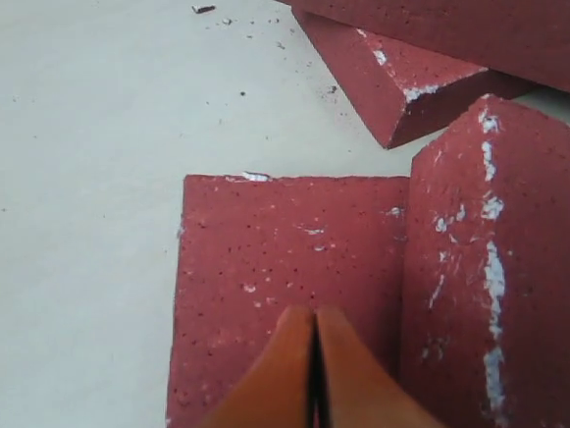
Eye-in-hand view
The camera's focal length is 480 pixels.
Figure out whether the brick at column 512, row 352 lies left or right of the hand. From what I can see, right.
